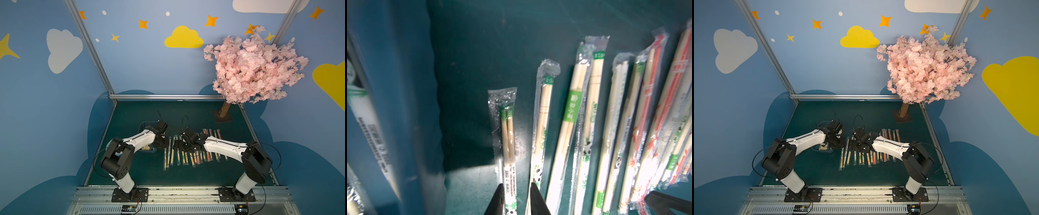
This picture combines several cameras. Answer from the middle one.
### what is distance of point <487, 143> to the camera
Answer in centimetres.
10.3

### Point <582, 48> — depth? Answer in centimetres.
10.0

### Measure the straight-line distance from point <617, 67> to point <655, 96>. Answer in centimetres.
7.8

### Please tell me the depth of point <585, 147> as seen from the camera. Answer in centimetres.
13.1

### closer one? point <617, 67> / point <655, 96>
point <617, 67>

